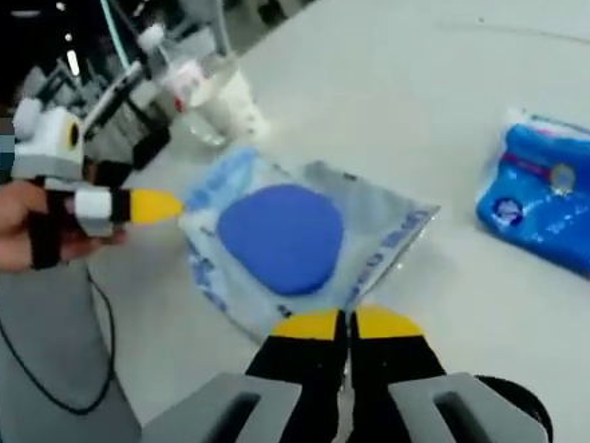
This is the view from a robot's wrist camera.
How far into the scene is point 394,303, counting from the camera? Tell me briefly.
149 millimeters.
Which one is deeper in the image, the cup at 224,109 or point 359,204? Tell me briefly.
Probably the cup at 224,109.
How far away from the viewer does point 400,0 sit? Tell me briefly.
Somewhere near 382 millimeters.
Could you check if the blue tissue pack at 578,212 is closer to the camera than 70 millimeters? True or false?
false
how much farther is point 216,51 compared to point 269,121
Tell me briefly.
Just about 1218 millimeters.
